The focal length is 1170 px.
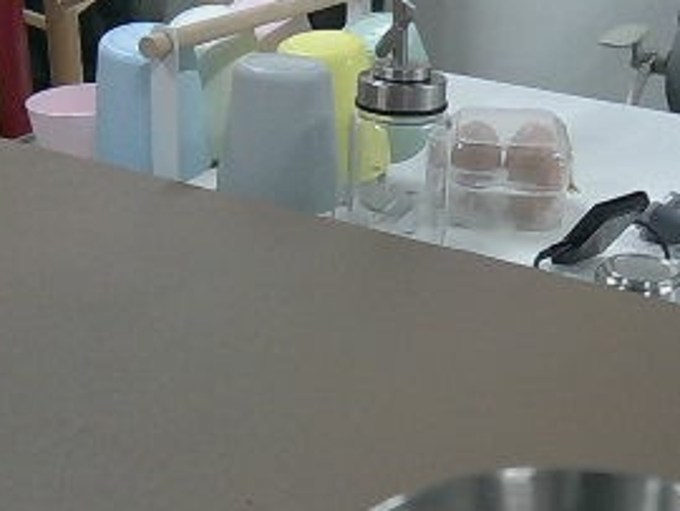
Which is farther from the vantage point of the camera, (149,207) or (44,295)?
(149,207)

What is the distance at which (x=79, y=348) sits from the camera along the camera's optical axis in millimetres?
487

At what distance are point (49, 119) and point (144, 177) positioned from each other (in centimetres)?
15.9

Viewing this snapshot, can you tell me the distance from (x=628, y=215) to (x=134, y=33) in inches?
13.61

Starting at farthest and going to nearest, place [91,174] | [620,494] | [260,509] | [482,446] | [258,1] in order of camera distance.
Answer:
[258,1]
[91,174]
[482,446]
[260,509]
[620,494]

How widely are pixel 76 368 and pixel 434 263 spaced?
0.608 feet

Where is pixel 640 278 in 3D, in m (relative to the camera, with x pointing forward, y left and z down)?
(0.689, -0.180, 0.013)

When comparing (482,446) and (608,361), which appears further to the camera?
(608,361)

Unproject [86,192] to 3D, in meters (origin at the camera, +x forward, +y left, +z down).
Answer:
(0.651, 0.135, -0.033)

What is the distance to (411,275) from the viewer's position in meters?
0.560

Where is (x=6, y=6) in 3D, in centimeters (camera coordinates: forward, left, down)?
(88.3, 23.8, -17.9)

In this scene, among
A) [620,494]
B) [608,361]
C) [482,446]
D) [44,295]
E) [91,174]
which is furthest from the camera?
[91,174]

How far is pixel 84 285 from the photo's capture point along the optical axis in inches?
21.40

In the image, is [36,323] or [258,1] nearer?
[36,323]

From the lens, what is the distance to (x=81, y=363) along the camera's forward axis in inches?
18.75

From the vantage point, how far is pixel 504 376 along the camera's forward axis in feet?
1.542

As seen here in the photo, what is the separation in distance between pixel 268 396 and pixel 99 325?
0.307 ft

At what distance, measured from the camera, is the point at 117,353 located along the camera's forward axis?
48.3cm

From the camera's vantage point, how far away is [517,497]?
21.2 centimetres

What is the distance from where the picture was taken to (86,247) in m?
0.583

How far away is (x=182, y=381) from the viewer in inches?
18.26

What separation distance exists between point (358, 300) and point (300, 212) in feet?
0.362

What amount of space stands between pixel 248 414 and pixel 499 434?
95mm
